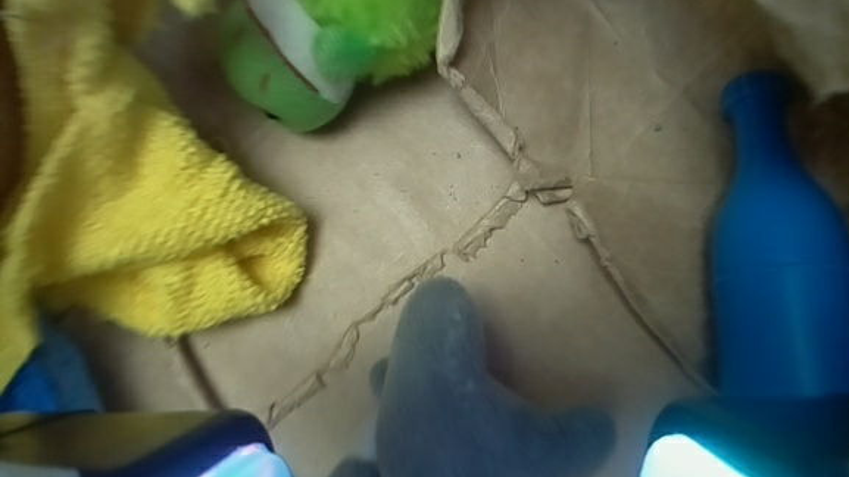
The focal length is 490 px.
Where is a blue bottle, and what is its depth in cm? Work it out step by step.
Location: (780, 274)
Edges: (711, 237), (848, 232)
Size in the image = √((848 - 711)² + (237 - 232)²) = 137 px
Physical size ≈ 3.0 cm
Depth = focal length · physical size / size in the image = 490 · 3.0 / 137 = 10.7 cm
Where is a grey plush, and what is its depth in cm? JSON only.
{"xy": [456, 436], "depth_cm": 9.1}
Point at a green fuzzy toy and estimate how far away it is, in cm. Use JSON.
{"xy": [339, 2], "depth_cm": 10.7}
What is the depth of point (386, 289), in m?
0.134
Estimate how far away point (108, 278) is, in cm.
10.9
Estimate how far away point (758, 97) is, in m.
0.125
